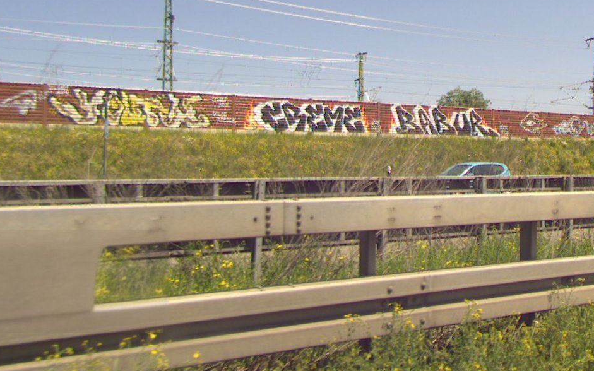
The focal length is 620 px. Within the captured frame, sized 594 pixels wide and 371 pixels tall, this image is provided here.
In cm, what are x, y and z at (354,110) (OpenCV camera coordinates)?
(388, -481, 4138)

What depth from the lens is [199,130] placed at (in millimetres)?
35995

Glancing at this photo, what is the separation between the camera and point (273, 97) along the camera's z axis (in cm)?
3937

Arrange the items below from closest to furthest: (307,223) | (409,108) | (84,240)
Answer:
(84,240) → (307,223) → (409,108)

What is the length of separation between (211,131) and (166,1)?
14411 millimetres

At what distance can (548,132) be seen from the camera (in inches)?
1849

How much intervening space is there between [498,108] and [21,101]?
1250 inches

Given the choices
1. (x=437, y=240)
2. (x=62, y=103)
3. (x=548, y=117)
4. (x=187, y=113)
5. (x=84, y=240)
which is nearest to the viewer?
(x=84, y=240)

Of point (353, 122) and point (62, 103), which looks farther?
point (353, 122)

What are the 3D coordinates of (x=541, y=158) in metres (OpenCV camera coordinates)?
(17.14, -1.76, 41.64)

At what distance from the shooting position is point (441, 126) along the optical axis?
44.2 meters

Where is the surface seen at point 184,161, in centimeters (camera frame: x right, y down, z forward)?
(-136, -29, 801)

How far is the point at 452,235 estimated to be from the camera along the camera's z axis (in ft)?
22.2

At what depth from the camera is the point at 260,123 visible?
39026 millimetres

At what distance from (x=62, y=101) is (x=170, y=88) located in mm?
5582

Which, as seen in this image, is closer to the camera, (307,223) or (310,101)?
(307,223)

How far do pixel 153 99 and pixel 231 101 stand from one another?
14.8 ft

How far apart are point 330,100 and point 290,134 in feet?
15.3

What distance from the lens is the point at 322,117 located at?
40.6m

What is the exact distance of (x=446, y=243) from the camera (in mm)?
6283

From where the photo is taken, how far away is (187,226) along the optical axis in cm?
323

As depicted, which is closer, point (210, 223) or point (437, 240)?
point (210, 223)

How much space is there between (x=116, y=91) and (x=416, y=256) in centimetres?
3255
